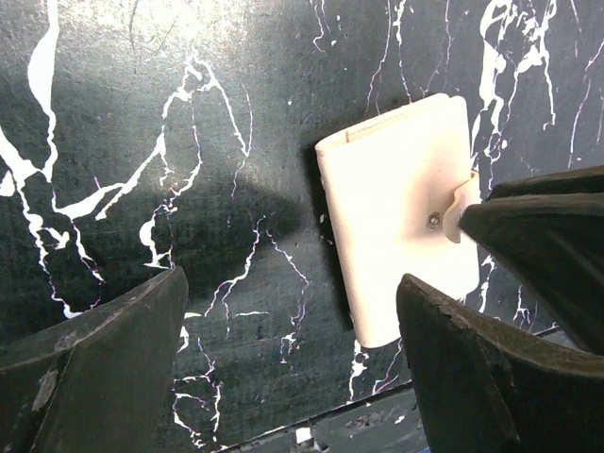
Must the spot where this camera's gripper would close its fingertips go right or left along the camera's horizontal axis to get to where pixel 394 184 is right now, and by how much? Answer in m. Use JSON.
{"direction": "right", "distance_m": 0.044}

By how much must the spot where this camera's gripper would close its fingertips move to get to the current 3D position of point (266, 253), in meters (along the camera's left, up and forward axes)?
(0.010, 0.008, 0.026)

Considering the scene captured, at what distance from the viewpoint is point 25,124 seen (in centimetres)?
12.1

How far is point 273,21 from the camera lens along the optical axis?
0.147 metres

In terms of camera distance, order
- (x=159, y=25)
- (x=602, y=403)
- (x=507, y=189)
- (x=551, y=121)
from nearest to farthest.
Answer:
(x=602, y=403) < (x=159, y=25) < (x=507, y=189) < (x=551, y=121)

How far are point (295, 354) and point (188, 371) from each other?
0.053m

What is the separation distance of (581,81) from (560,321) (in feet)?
0.576

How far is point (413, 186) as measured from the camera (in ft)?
0.582

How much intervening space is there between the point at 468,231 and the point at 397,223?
3.0cm

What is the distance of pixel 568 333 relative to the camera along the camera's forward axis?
0.141 m

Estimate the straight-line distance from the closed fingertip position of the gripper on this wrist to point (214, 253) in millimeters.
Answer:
34

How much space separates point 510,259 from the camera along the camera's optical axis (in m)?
0.153

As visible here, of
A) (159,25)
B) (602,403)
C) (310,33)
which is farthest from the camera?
(310,33)

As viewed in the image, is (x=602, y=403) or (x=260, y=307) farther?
(x=260, y=307)

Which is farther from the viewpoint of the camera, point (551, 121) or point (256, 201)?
point (551, 121)

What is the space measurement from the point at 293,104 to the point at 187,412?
0.142 meters

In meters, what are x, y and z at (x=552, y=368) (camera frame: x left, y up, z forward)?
(-0.038, -0.022, 0.062)

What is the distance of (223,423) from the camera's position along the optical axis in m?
0.192

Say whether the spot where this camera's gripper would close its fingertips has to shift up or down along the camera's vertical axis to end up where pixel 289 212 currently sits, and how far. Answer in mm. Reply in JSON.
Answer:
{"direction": "up", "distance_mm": 25}

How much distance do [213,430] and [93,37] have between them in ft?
0.559

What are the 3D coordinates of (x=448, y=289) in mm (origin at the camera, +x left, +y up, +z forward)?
(-75, -32, 210)

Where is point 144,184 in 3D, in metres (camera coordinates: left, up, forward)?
(0.055, 0.015, 0.143)

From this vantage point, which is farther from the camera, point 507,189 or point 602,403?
point 507,189

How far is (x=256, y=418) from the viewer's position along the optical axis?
0.660 ft

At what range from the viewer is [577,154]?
0.266m

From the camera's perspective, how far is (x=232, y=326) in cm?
17.8

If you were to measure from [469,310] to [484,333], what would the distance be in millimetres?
15
